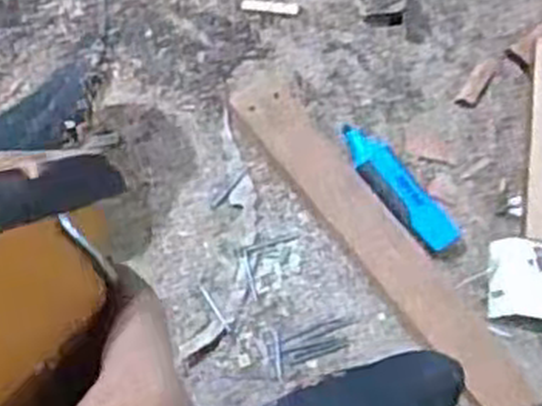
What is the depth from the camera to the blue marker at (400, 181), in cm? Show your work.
Opposite edges: (343, 125), (451, 248)
True size parallel to the image plane ≈ 10.3 cm
Size in the image = √((451 - 343)² + (248 - 125)²) = 164 px
Focal length ≈ 870 px
Depth = focal length × true size / size in the image = 870 × 10.3 / 164 = 54.6 cm
